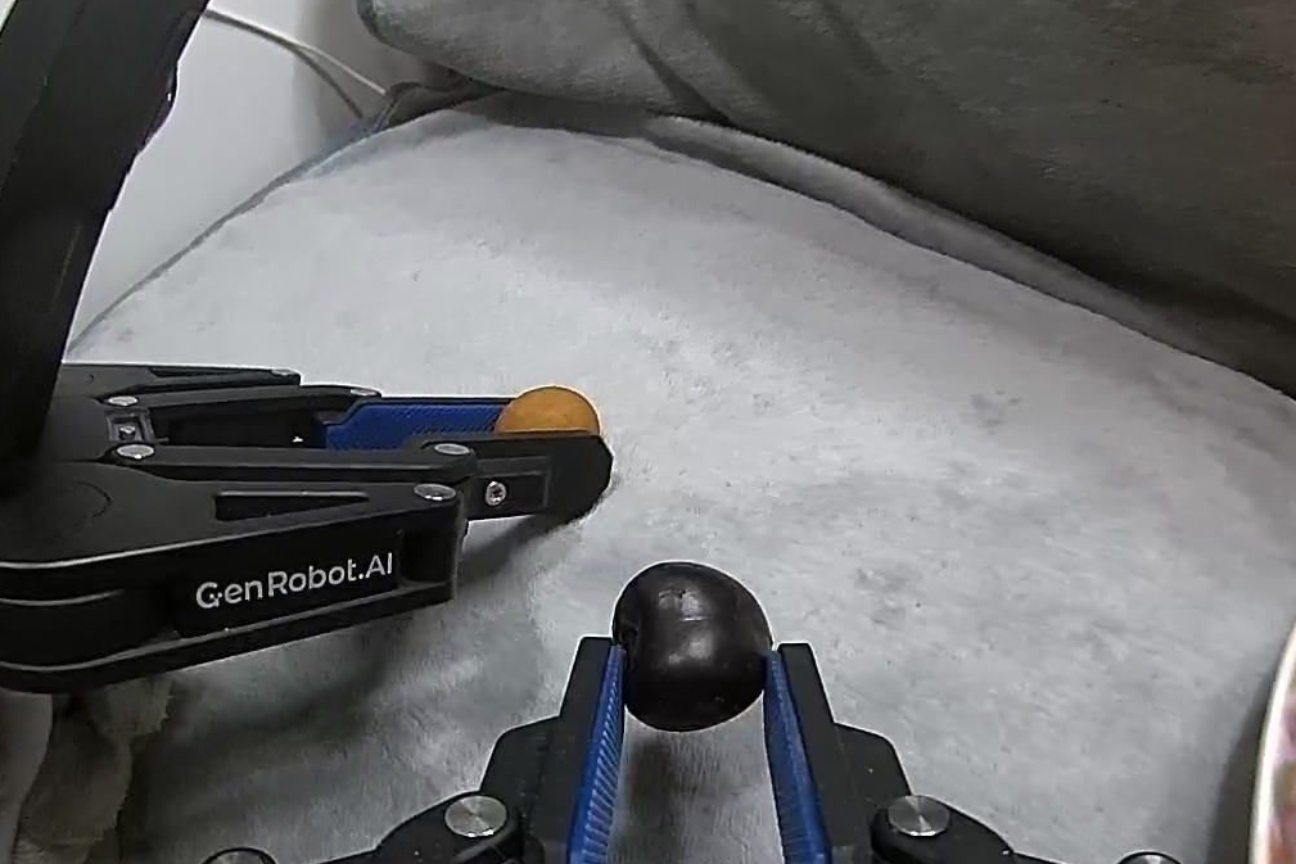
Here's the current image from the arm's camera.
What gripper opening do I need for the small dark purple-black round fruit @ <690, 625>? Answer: A grasp on the small dark purple-black round fruit @ <690, 625> requires a jaw opening of about 0.023 metres.
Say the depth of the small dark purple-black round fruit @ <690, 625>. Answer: In this image, the depth of the small dark purple-black round fruit @ <690, 625> is roughly 0.118 metres.
